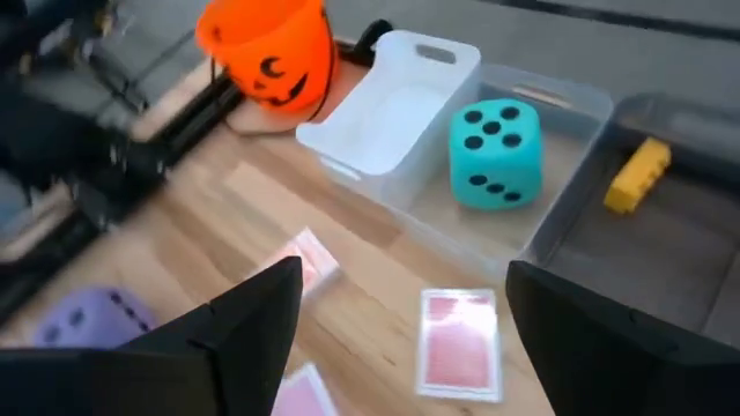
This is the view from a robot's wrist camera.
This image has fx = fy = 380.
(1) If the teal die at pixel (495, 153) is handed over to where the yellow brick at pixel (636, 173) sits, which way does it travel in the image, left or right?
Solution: Right.
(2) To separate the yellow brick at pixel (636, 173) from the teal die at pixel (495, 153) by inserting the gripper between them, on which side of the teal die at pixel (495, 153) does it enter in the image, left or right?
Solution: Right.
